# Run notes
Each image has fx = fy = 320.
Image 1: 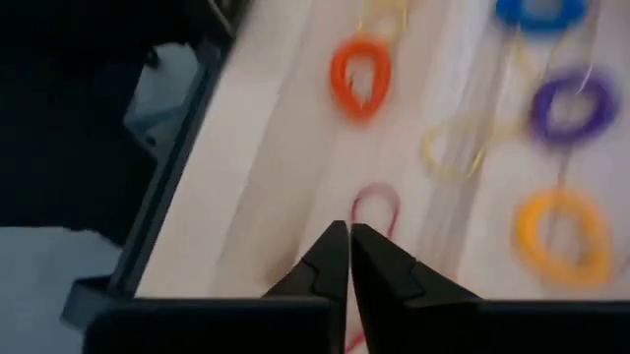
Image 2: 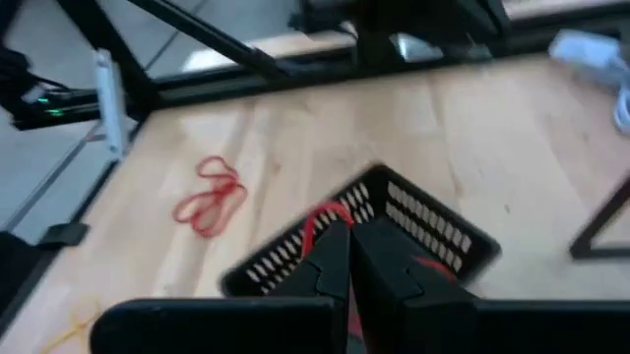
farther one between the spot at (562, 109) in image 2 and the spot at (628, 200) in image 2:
The spot at (562, 109) in image 2
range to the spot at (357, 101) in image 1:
0.202 metres
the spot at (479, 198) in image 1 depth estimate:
0.191 metres
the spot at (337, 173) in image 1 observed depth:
0.203 metres
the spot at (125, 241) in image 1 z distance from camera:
0.207 metres
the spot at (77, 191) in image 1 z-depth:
0.215 metres
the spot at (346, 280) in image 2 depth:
0.066 metres
